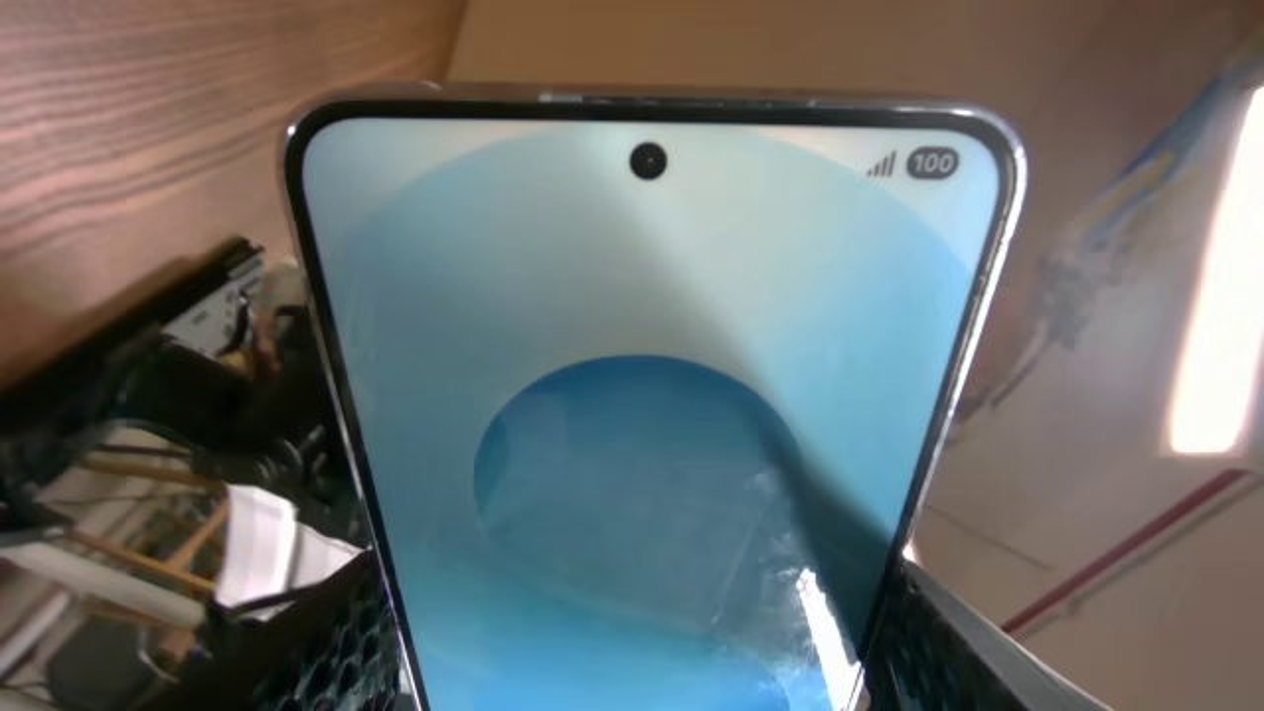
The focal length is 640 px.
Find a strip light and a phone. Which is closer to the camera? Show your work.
Strip light: at (1213, 394), depth ≈ 155.2 cm
Phone: at (652, 289), depth ≈ 6.9 cm
Compare the depths: 6.9 < 155.2
Answer: phone
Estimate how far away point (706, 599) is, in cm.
8.9
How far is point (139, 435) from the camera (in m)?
0.457
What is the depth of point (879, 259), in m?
0.068
